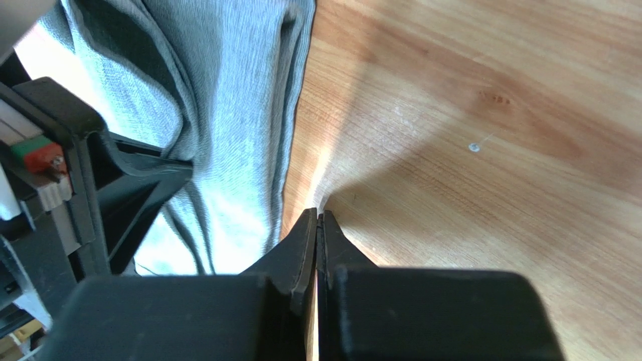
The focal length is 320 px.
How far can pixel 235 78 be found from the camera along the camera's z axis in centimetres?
13.7

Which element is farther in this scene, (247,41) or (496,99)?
(247,41)

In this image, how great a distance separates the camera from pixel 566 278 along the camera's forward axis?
0.325 feet

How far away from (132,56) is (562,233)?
0.19 meters

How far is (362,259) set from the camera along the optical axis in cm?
9.0

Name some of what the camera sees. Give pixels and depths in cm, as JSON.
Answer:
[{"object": "smooth orange-brown wood-grain tabletop", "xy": [467, 135], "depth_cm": 10.0}]

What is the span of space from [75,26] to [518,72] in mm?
181

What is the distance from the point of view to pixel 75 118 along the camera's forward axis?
8.8 centimetres

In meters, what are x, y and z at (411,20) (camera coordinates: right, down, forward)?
(0.028, -0.047, 0.095)

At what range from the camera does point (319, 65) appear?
12.1 centimetres

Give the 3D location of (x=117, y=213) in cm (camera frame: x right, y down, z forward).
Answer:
(-9.2, 1.6, 14.8)

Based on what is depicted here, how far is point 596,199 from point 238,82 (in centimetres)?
12.8

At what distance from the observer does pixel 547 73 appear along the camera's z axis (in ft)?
0.27

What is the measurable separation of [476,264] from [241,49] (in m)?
0.12

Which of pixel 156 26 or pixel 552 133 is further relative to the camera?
pixel 156 26

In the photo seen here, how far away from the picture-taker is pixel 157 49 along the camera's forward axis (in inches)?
6.05

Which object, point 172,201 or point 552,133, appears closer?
point 552,133

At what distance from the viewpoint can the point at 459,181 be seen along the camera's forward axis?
10.7 centimetres
